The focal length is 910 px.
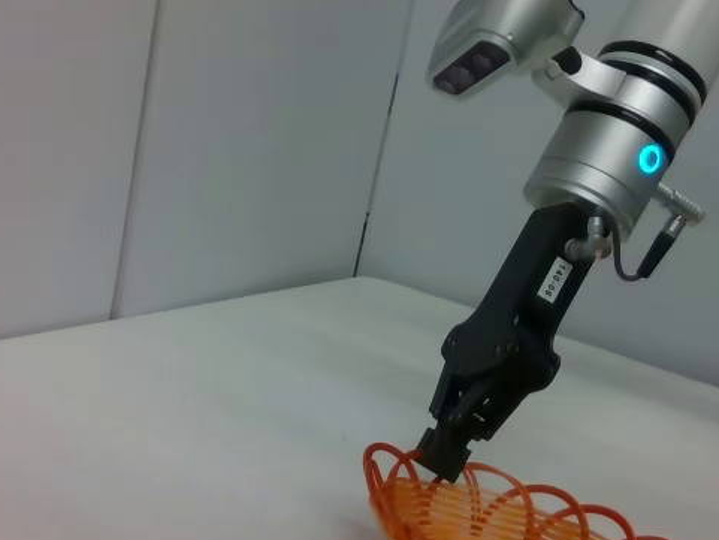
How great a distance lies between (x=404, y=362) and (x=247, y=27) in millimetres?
289

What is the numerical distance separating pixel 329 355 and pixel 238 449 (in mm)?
204

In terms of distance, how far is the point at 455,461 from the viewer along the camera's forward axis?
42.4 centimetres

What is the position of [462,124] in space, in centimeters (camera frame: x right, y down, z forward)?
(10.5, -14.8, 93.3)

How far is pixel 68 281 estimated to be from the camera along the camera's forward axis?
0.62 metres

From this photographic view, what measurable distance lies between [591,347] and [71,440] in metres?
0.57

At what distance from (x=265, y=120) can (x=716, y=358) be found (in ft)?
1.52

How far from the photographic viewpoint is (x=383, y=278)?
1.00 m

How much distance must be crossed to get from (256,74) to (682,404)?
1.450 ft

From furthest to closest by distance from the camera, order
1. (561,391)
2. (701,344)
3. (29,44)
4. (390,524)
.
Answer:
1. (701,344)
2. (561,391)
3. (29,44)
4. (390,524)

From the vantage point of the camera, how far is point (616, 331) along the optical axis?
88.4 cm

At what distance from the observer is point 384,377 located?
2.186 ft

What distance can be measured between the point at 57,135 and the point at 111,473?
240 mm

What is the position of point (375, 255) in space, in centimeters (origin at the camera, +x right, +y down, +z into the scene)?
(1.8, -1.6, 99.6)

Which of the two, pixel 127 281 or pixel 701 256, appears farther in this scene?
pixel 701 256

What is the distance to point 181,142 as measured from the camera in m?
0.68

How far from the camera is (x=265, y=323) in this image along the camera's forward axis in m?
0.74

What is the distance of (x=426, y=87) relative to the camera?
0.95 meters

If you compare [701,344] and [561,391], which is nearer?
[561,391]

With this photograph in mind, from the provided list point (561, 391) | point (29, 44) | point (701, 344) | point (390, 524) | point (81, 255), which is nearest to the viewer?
point (390, 524)

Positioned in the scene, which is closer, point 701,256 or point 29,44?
point 29,44

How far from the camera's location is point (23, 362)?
55.1 centimetres

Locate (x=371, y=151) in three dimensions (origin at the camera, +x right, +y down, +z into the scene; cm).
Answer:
(1.2, -12.4, 95.3)
